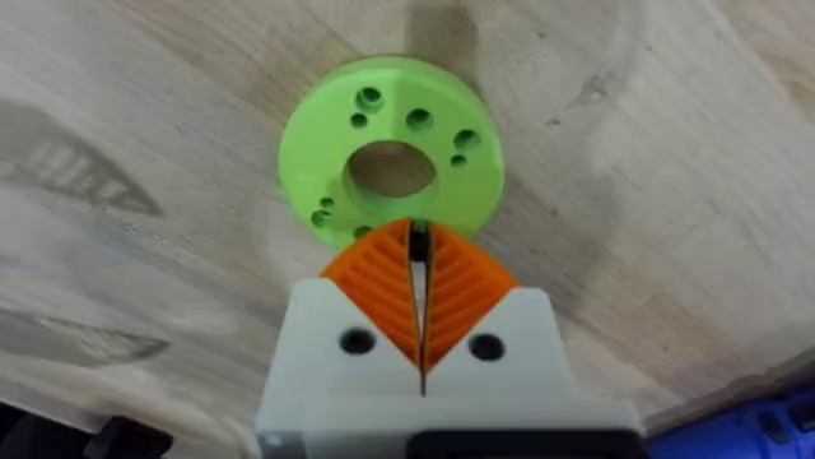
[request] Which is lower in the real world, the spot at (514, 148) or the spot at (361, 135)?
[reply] The spot at (514, 148)
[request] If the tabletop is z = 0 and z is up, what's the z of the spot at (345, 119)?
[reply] 21 mm
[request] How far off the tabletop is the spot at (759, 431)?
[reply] 28 mm
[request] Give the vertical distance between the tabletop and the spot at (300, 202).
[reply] 20 mm
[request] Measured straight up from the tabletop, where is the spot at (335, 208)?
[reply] 19 mm
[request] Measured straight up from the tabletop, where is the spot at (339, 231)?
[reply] 20 mm
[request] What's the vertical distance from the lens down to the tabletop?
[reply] 178 mm
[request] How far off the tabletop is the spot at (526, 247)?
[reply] 0 mm
